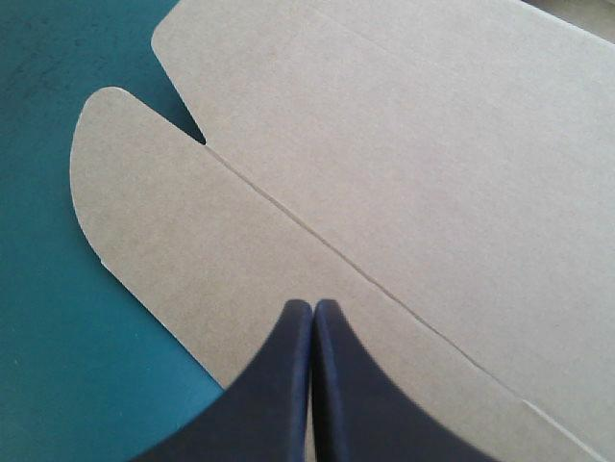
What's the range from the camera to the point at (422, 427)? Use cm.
6.8 centimeters
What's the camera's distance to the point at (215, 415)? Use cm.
7.0 centimeters
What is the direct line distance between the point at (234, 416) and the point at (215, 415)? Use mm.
3 millimeters
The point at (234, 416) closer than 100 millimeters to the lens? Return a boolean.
True
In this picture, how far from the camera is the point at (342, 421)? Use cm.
7.0 centimeters
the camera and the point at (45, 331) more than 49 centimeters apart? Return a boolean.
False
